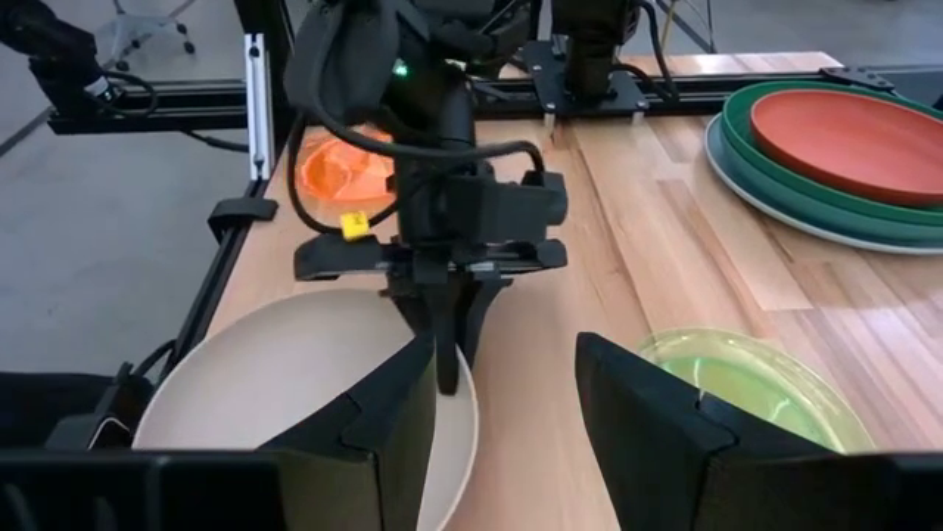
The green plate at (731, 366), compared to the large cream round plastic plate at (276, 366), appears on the right side in the image.
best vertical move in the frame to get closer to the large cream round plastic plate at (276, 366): down
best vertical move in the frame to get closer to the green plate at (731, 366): down
